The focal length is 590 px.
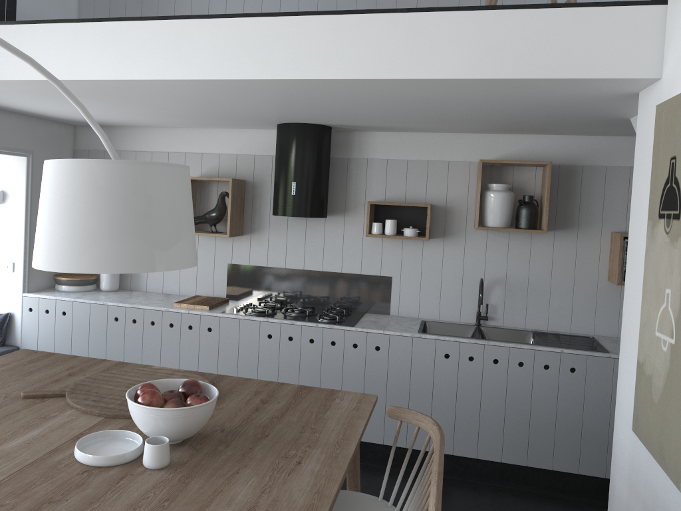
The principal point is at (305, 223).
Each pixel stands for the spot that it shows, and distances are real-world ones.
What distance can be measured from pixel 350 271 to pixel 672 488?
2.81 m

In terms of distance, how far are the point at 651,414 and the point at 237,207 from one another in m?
3.24

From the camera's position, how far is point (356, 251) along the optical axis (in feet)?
15.0

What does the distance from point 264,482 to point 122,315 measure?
2.96 metres

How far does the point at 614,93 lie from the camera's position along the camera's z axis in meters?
2.65

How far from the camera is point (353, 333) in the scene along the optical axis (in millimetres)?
4000

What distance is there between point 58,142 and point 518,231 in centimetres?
374

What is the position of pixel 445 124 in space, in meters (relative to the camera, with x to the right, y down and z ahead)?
(0.92, -0.66, 3.91)

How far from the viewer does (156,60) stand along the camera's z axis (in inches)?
112

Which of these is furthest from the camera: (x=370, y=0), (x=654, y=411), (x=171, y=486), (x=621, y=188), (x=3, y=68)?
(x=621, y=188)

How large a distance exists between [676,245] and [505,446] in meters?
2.32

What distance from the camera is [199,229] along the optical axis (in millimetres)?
4881

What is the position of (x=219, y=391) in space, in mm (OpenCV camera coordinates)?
(-377, 732, 2568)

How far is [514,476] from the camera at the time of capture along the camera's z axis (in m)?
3.77

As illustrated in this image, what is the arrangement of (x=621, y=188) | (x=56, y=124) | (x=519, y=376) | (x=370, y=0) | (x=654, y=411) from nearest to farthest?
(x=654, y=411) < (x=370, y=0) < (x=519, y=376) < (x=621, y=188) < (x=56, y=124)

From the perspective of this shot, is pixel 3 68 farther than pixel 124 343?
No

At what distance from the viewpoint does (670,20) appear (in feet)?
7.42

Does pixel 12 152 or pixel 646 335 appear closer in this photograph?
pixel 646 335

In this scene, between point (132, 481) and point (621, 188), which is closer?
point (132, 481)

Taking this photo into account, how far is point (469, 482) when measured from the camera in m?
3.75

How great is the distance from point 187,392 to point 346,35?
165 centimetres

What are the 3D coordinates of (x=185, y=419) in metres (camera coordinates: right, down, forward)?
(-0.39, 0.64, 1.92)

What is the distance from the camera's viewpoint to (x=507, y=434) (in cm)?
377
